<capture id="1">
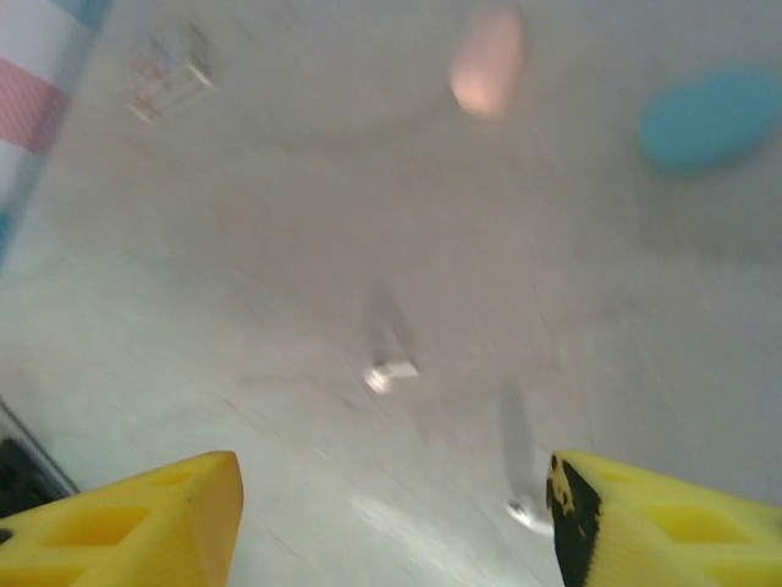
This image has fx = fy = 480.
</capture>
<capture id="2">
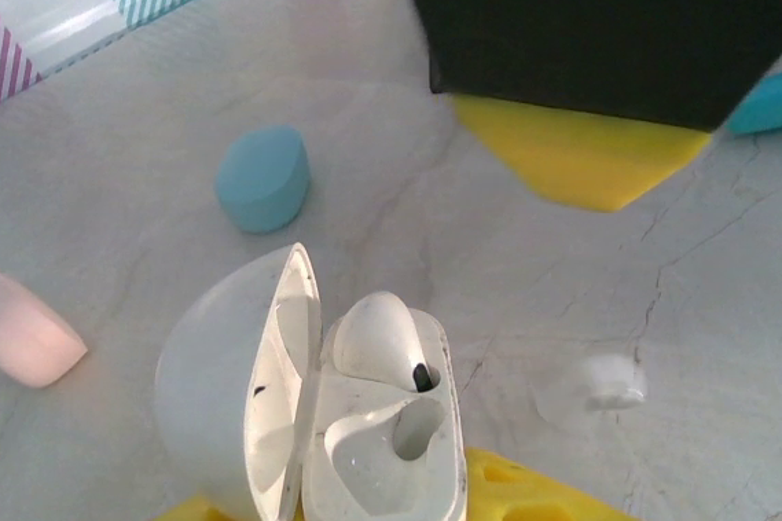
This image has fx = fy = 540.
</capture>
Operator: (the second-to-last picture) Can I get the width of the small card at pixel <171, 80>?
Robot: That'd be about 3.8 inches.
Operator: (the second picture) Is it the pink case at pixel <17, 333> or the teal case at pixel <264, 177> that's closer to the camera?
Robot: Closer: the pink case
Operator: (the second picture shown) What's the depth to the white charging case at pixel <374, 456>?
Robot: That's 2.6 inches.
